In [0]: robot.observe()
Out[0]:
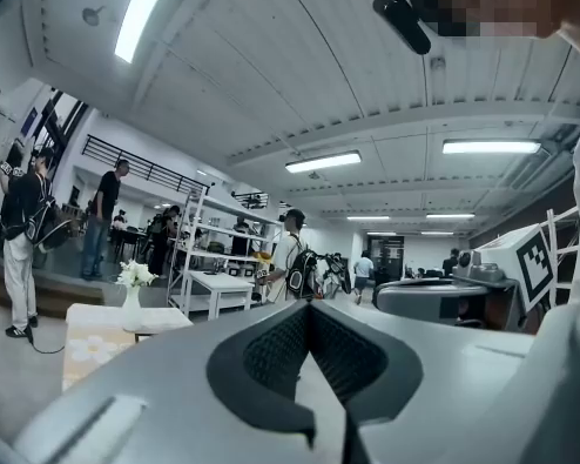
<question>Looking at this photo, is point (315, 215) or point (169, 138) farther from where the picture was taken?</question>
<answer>Point (315, 215).</answer>
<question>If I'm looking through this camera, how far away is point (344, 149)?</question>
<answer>2.45 m.</answer>
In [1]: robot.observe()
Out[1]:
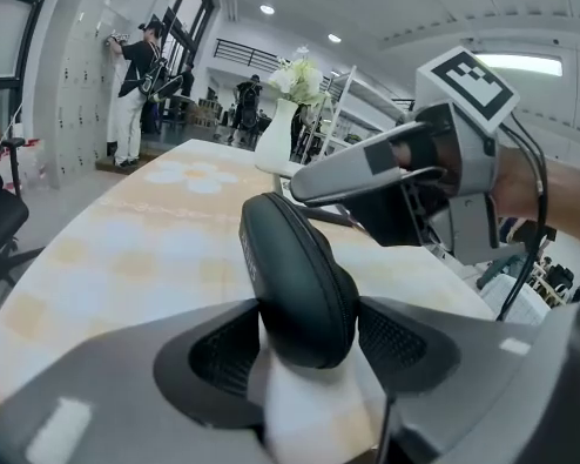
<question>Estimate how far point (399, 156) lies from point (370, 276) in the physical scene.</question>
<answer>0.16 m.</answer>
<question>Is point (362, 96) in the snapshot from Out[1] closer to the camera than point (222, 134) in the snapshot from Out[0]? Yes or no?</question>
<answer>Yes.</answer>
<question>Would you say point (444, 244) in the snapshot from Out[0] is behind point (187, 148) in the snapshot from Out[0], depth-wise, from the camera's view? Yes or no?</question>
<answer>Yes.</answer>
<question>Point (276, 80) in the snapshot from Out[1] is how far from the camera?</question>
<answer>0.33 m.</answer>
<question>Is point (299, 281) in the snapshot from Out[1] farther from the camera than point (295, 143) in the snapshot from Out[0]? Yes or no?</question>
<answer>No.</answer>
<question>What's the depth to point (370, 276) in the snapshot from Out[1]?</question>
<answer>0.21 m.</answer>
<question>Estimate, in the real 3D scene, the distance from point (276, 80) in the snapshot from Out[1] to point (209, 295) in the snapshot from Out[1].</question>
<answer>0.45 m.</answer>
